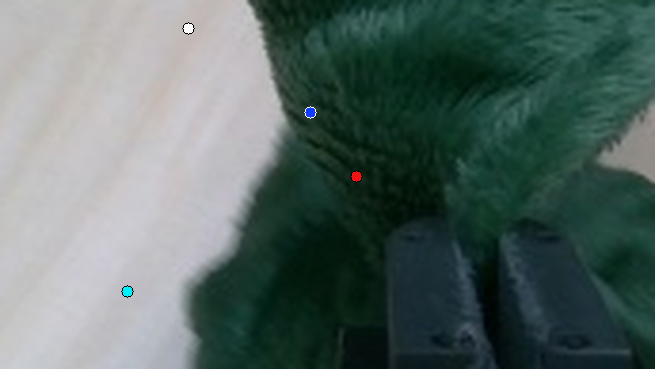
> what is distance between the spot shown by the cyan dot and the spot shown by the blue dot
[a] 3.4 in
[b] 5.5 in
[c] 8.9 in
b
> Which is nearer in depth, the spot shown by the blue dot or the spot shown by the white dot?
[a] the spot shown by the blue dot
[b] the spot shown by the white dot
a
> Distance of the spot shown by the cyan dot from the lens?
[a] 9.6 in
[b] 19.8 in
a
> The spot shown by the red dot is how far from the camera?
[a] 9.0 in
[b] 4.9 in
b
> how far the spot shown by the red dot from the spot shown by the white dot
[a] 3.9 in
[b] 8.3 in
b
